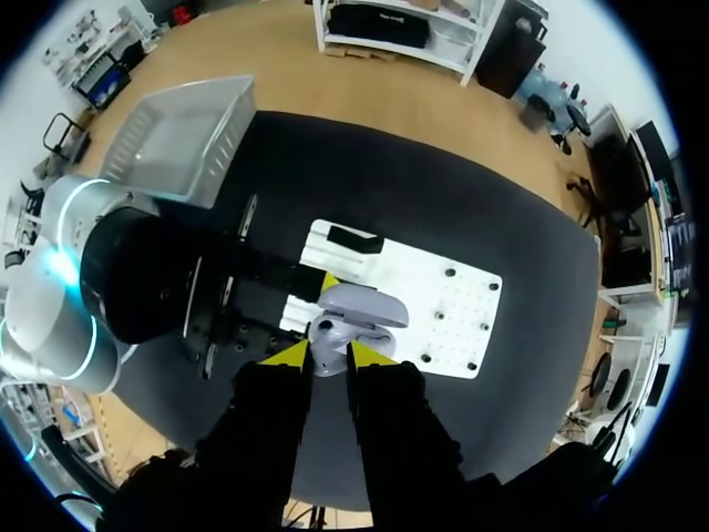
**Looking at this photo, what's the depth of the open case at x=357, y=305? A rough figure will do. Tell me briefly.**
Estimated at 0.11 m.

**How far is the surface at x=189, y=382 from where the picture was taken? A rough figure will do. Answer in a sentence.**
I'd estimate 0.28 m.

**From the camera's viewpoint, is the surface at x=531, y=190 closer in than the surface at x=338, y=202? True or false?**
false

**Quick one: depth of the surface at x=412, y=232? A rough figure will do. Tell me briefly.**
0.32 m or so.

**Say which is nearer to the lens: the surface at x=345, y=72 or the surface at x=242, y=187. Answer in a sentence.**
The surface at x=242, y=187 sits closer.

**Estimate the true distance between the open case at x=357, y=305 and the surface at x=242, y=187. A rough figure will do. Tell me briefly.**
Roughly 0.30 m.

**Please tell me the depth of the surface at x=281, y=68 as seen from the camera. A rough figure will do. Tell me briefly.**
Somewhere near 1.30 m.

